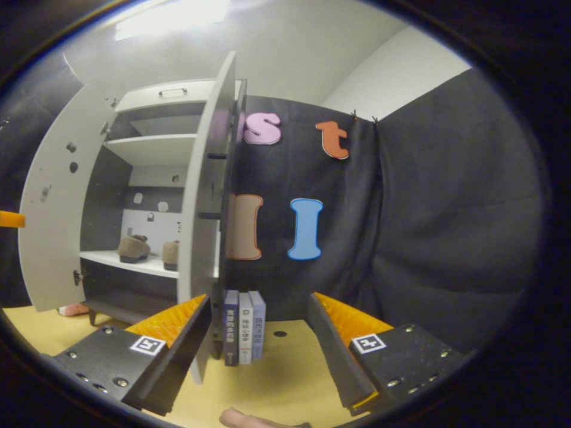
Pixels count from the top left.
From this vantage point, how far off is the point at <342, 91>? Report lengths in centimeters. Approx. 153.2 cm.
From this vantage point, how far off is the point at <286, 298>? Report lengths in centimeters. Approx. 83.8 cm.
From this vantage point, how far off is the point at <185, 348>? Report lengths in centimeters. Approx. 6.8 cm.
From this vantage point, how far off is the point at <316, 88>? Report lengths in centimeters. Approx. 172.2 cm.
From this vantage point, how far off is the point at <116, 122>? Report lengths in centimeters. Approx. 42.9 cm.
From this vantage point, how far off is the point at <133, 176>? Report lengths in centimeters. Approx. 65.9 cm.
